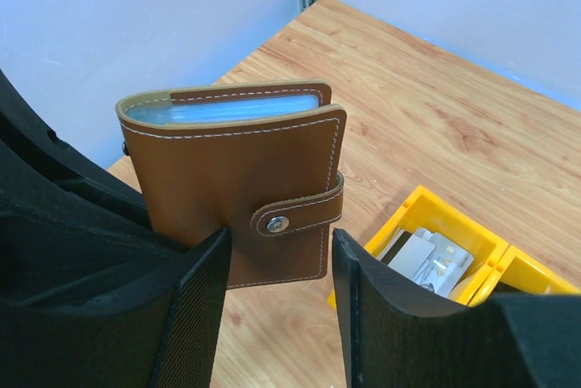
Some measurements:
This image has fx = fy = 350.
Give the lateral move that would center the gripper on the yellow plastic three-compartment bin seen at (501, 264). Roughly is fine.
Probably 0.23 m to the right.
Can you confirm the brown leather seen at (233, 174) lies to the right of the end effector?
No
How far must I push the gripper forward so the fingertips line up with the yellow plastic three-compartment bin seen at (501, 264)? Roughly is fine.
Roughly 0.10 m.
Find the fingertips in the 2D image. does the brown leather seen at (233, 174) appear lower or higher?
The brown leather seen at (233, 174) is higher in the 2D image.
